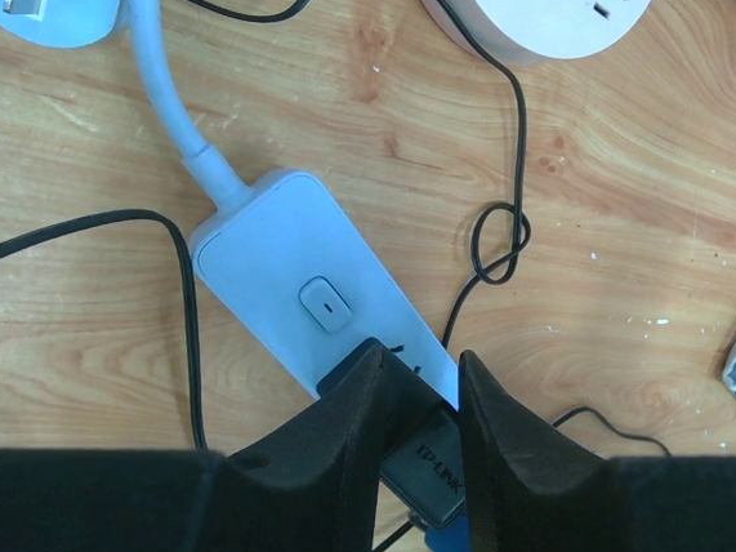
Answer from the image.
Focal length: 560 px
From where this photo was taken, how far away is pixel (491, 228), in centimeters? Roughly 22.7 cm.
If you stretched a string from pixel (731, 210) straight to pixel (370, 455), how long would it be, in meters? Approximately 0.287 m.
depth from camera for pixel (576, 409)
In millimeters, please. Maybe 272 mm.
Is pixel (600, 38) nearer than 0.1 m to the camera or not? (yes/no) No.
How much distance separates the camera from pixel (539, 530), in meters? 0.047 m.
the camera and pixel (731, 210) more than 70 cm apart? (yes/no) No.
